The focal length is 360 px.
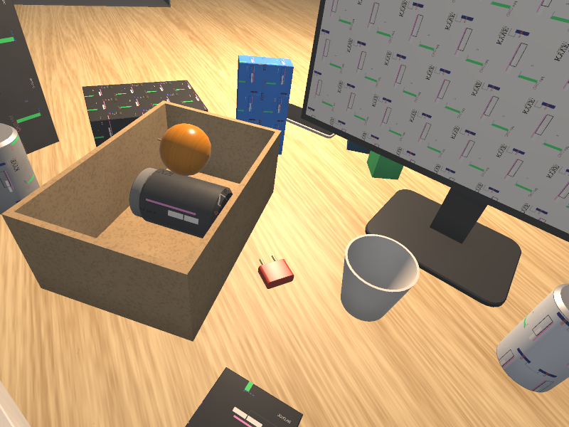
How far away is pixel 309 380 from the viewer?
1.269ft

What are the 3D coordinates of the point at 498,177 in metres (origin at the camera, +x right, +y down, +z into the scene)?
(0.288, -0.048, 0.479)

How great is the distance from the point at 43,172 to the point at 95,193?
0.20 meters

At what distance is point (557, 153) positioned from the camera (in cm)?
42.6

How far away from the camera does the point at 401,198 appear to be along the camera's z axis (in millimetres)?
641

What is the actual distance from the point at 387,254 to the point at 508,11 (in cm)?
30.5

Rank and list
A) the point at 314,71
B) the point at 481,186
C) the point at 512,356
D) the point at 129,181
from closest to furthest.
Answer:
the point at 512,356, the point at 481,186, the point at 129,181, the point at 314,71

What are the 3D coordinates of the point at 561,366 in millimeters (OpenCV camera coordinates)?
(286, 157, 367)

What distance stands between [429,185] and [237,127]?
0.40 meters

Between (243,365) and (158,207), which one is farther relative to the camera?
(158,207)

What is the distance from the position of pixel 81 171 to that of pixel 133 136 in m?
0.10

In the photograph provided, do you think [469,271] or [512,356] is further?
[469,271]

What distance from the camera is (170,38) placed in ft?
3.83

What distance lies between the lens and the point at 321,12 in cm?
52.1

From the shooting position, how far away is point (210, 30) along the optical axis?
4.221 feet

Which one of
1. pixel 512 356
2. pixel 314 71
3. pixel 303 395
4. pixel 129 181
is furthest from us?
pixel 314 71

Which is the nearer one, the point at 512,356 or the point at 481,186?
the point at 512,356

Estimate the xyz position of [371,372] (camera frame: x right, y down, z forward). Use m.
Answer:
(0.098, 0.179, 0.402)

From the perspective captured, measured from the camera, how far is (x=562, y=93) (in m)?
0.40

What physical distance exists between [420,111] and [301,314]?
0.32 metres

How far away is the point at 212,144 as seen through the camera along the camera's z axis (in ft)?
1.94

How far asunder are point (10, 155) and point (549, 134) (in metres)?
0.68

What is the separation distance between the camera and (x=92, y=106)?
65.3 cm
